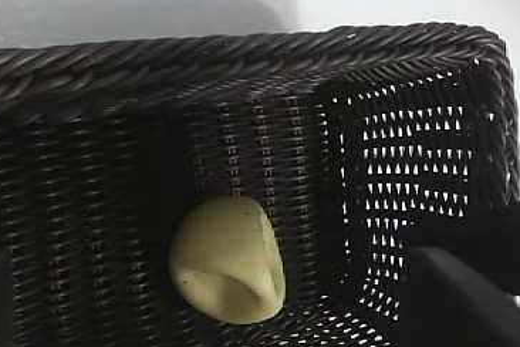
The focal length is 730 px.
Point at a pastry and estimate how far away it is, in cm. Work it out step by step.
Pixel: (228, 260)
Edge pixels: (208, 201), (241, 323)
Span in pixels = √((241 - 208)² + (323 - 201)²) = 126 px
Real span ≈ 6.0 cm
Distance = focal length · real span / span in pixels = 730 · 6.0 / 126 = 34.8 cm
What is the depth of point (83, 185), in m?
0.338
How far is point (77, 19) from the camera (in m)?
0.336
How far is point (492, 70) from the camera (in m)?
0.337
